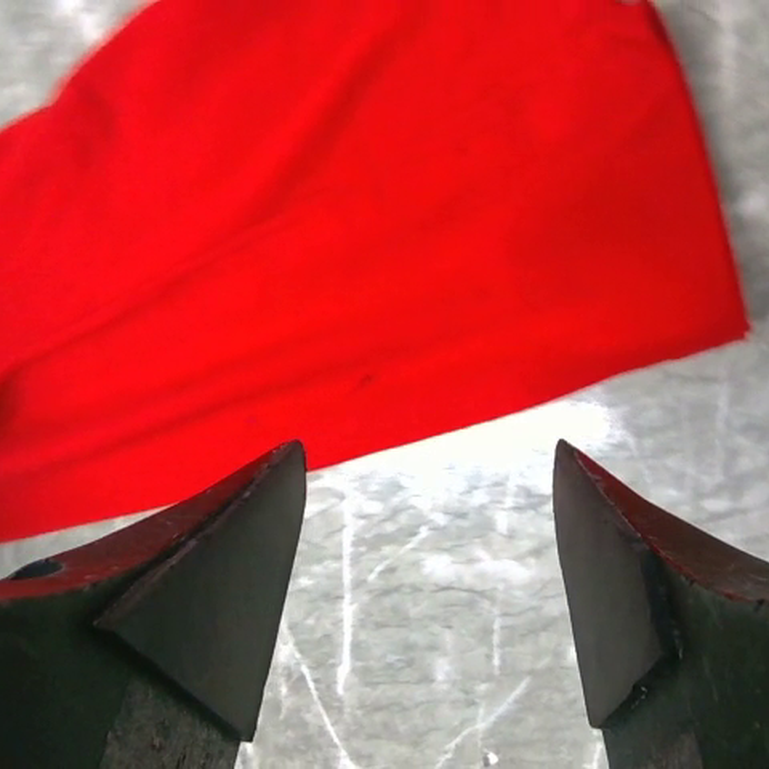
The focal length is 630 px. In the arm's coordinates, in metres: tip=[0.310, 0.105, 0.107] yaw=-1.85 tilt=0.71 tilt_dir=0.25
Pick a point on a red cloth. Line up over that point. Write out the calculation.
Red cloth: pixel (356, 228)
Spot straight below the gripper: (538, 368)
Error right in the image ≈ -0.073 m
Error up in the image ≈ 0.050 m
Image right, in the arm's axes = (cos(yaw), sin(yaw)) = (cos(-1.85), sin(-1.85)) = (-0.276, -0.961)
Image up, in the arm's axes = (-sin(yaw), cos(yaw)) = (0.961, -0.276)
Move = error right · image right + error up · image up = -0.073 · (-0.276, -0.961) + 0.050 · (0.961, -0.276) = (0.068, 0.056) m
Target = tip + move = (0.310, 0.105) + (0.068, 0.056) = (0.378, 0.161) m
Length of the move = √(0.068² + 0.056²) = 0.088 m
Lined up to begin with (within 0.02 m)? 0.088 ≥ 0.02, so no
